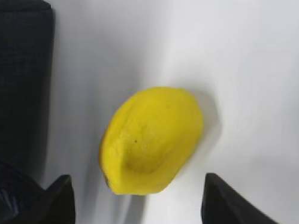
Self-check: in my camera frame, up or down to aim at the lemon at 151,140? Up, as the camera sees it.
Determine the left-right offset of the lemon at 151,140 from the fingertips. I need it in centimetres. Probably 0.8 cm to the right.
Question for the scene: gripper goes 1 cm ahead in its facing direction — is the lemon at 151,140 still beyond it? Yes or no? yes
